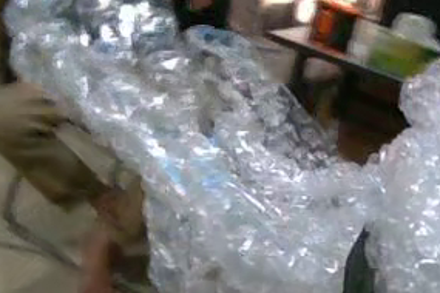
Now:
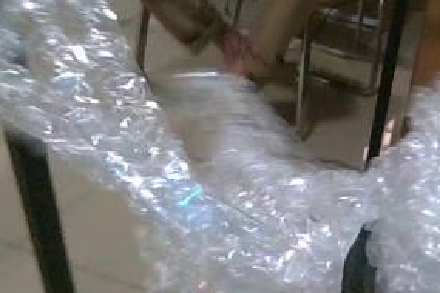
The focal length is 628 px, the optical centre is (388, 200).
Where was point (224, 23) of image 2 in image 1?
[101, 185]
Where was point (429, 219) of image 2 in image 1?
moved
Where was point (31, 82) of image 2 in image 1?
moved
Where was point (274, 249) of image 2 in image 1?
moved
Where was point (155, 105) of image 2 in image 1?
moved
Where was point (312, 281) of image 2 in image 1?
moved
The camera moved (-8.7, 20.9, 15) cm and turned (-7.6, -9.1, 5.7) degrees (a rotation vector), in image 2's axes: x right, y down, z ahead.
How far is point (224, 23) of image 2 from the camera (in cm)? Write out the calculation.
Same point in image 1: (101, 185)
Lens distortion: small
Without the rotation = (101, 185) rotated by (7.6, 9.1, -5.7) degrees = (208, 127)
Shift in y = 127 - 23 = 104 px
Pixels from centre = 127 - 200 = -73 px
Depth = (focal length × move down - pixels from centre × move ahead) / shift = (628 × 20.9 - (-73) × 15) / 104 = (13125.2 - (-1095)) / 104 = 14220.2 / 104 = 136.7 cm
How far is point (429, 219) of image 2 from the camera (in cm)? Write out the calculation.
Same point in image 1: it moved, so can't triangulate
Estimated depth ≈ 8.6 cm
